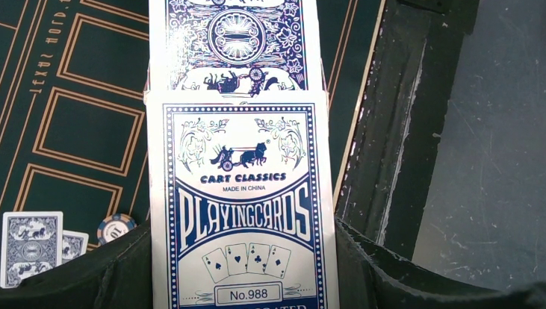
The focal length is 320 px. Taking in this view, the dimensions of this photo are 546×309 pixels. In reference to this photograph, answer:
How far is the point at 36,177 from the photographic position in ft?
1.160

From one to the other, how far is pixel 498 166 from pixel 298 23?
0.428 metres

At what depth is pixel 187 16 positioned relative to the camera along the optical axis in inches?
4.63

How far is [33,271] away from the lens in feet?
1.134

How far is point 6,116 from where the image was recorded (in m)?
0.354

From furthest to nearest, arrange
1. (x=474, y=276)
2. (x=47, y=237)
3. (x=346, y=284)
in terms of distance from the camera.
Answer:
1. (x=474, y=276)
2. (x=47, y=237)
3. (x=346, y=284)

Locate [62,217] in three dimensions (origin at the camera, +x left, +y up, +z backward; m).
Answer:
(0.240, -0.072, -0.354)

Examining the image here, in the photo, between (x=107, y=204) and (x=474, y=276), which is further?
(x=474, y=276)

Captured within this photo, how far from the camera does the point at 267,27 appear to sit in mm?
121

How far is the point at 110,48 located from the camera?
37.5cm

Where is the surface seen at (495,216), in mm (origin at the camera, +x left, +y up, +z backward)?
(-294, -81, -423)

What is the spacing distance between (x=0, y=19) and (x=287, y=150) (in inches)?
16.93

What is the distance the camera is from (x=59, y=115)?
36.2cm

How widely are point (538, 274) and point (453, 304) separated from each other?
1.713ft

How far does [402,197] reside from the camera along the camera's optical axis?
1.340 feet

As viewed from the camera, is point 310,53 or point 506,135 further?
point 506,135

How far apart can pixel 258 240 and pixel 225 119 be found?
0.142 ft

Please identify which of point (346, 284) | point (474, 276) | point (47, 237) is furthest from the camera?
point (474, 276)

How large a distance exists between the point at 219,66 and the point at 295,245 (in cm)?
6.8

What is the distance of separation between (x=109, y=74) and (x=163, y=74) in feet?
1.016

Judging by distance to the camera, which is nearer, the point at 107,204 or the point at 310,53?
the point at 310,53

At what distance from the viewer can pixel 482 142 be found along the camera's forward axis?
1.407 feet

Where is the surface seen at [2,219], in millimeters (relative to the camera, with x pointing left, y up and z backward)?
(302, -72, -346)
